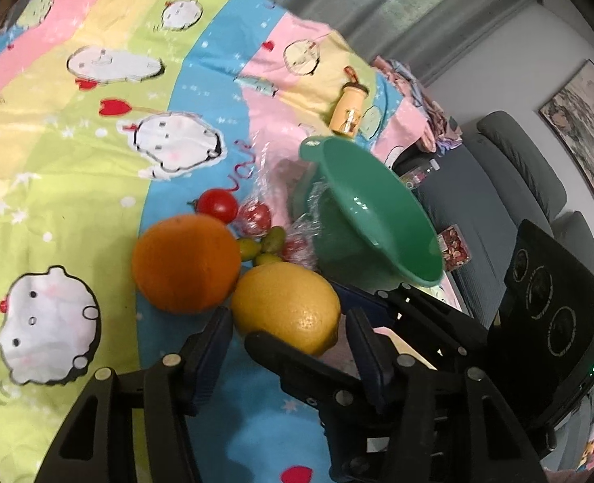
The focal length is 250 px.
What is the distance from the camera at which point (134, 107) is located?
202 millimetres

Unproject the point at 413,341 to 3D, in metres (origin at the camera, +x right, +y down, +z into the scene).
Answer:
(0.072, 0.061, 0.131)

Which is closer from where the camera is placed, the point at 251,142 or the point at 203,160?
the point at 203,160

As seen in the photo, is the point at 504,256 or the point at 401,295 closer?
the point at 401,295

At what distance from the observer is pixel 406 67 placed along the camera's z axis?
0.683 metres

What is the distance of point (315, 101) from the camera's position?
0.536 meters

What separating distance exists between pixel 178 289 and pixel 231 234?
0.046 m

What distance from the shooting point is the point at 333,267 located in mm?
228

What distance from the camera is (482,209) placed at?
0.708 meters

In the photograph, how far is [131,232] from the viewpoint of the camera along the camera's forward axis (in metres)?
0.145

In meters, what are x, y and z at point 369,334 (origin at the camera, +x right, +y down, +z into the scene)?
(0.029, 0.037, 0.092)

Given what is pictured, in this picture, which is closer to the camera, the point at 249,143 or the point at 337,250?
the point at 337,250

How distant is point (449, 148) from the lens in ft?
2.567

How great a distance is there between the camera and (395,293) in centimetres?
14.8

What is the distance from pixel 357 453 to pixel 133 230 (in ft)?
0.594

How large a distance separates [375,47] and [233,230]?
1226mm

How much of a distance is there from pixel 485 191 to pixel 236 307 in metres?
1.006

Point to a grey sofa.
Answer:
(508,175)
